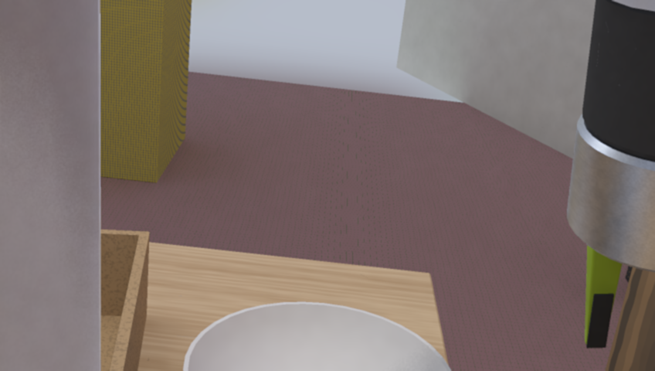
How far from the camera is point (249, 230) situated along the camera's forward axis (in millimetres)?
2964

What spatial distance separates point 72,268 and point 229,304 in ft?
1.773

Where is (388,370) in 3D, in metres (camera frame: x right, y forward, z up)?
(0.044, 0.593, -0.133)

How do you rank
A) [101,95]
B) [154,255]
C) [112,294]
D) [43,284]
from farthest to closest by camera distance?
[101,95], [154,255], [112,294], [43,284]

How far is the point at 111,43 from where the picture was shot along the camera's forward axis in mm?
3098

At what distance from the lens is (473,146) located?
424.1cm

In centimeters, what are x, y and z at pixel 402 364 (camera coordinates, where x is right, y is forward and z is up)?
(5.3, 58.9, -12.8)

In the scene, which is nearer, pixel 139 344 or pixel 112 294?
pixel 139 344

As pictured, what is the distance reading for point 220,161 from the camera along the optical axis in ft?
11.841

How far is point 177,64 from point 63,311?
3.372 m

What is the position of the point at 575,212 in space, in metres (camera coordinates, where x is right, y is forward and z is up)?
(0.104, 0.347, -0.012)

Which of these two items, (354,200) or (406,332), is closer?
(406,332)

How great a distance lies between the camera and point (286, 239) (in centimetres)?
292.4

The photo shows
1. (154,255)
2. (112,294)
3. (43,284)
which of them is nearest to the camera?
(43,284)

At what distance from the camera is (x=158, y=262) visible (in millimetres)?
760

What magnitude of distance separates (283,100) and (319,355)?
4115 millimetres

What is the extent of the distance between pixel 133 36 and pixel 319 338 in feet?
8.734

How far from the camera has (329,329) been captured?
61.6cm

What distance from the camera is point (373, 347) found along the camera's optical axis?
0.606 m

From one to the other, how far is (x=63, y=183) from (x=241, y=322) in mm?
445

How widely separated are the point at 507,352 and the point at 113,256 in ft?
6.269

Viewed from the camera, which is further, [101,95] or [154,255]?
[101,95]

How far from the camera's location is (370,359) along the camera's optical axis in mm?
603
